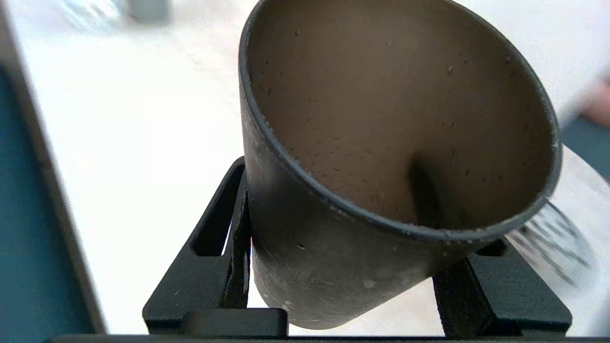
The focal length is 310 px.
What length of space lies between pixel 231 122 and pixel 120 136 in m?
0.128

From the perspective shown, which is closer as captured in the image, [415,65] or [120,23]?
[415,65]

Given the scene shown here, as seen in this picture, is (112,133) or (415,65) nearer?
(415,65)

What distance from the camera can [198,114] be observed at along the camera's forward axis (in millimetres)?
402

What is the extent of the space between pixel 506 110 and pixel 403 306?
0.228 meters

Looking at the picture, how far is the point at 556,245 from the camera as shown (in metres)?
0.307

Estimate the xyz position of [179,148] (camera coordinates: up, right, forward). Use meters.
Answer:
(0.031, -0.145, 0.357)

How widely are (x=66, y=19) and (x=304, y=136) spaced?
54.6cm

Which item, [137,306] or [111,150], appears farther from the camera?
[111,150]

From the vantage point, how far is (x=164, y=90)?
0.420m

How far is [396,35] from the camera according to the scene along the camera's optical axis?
0.438 feet

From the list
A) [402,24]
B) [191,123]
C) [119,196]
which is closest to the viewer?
[402,24]

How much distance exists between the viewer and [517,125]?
105 mm

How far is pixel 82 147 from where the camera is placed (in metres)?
0.331

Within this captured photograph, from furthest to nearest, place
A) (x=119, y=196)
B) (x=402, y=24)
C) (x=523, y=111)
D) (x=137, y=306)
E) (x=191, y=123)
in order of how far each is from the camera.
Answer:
(x=191, y=123) > (x=119, y=196) > (x=137, y=306) > (x=402, y=24) > (x=523, y=111)

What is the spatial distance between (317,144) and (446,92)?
0.228 ft

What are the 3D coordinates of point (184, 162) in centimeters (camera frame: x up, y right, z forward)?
(1.5, -13.5, 34.6)

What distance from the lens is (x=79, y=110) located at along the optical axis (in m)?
0.365

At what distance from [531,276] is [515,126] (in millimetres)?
50

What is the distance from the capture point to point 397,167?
0.165m

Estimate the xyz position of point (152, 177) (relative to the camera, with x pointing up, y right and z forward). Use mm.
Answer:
(-1, -160, 324)

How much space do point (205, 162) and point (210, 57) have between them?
0.229 m

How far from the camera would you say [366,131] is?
0.165 metres
